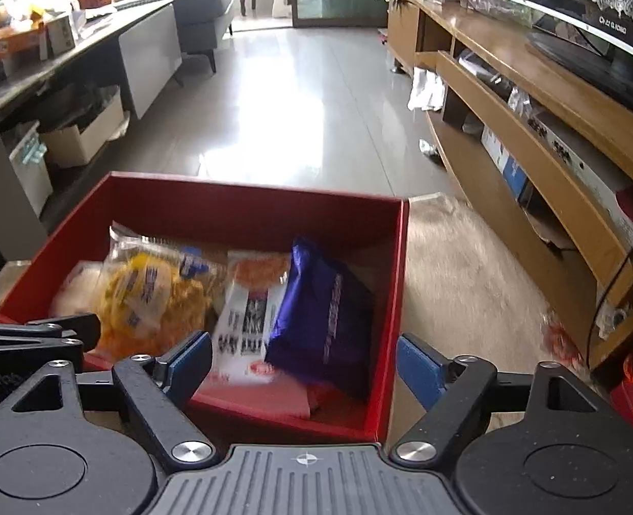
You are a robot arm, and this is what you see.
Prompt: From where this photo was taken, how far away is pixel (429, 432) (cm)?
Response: 6.3 cm

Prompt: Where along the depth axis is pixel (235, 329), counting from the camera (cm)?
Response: 24.0 cm

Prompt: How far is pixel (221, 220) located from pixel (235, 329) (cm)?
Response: 11.3 cm

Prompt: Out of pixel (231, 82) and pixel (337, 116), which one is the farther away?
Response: pixel (231, 82)

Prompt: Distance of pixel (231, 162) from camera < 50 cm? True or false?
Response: false

